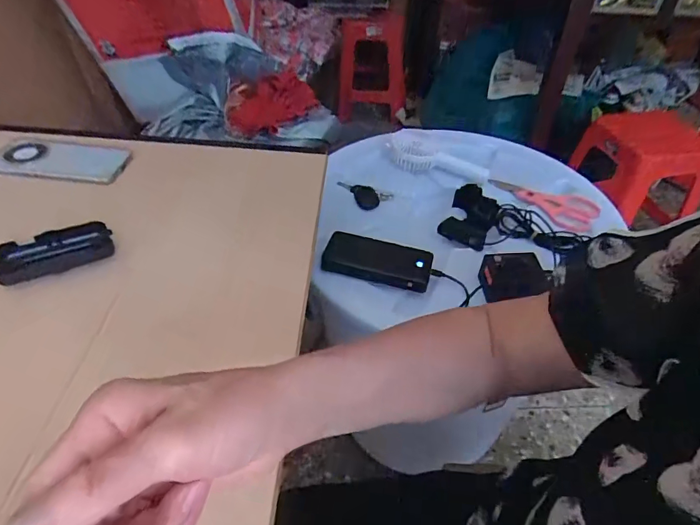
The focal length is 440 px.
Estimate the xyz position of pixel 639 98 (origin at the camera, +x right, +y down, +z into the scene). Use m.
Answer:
(1.205, -0.683, 1.754)

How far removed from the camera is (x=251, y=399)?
22.7cm

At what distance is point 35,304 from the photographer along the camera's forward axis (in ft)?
1.603

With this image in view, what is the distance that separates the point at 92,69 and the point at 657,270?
1.340 m

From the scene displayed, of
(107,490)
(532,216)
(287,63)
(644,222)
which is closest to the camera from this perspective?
(107,490)

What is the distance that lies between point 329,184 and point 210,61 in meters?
0.573

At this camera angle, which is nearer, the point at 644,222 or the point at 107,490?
the point at 107,490

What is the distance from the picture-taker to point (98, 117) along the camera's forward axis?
49.85 inches

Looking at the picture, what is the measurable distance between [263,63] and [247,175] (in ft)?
2.049

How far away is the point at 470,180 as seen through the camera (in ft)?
2.761

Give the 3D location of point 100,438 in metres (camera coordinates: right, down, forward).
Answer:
(-0.112, 0.079, 0.208)

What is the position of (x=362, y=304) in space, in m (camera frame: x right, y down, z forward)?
(0.019, 0.057, 0.597)

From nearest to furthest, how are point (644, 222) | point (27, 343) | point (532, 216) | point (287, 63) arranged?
point (27, 343) → point (532, 216) → point (287, 63) → point (644, 222)

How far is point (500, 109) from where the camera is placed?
73.60 inches

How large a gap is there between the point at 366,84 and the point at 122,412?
2.306 metres

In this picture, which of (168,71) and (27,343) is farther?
(168,71)

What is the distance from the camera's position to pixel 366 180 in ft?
2.701

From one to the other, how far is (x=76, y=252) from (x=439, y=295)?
0.439 m

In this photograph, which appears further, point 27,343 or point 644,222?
point 644,222

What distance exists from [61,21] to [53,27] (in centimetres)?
2.6

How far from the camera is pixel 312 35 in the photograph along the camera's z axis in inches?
59.23

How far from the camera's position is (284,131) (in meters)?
1.202

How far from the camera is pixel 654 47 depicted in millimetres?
1905
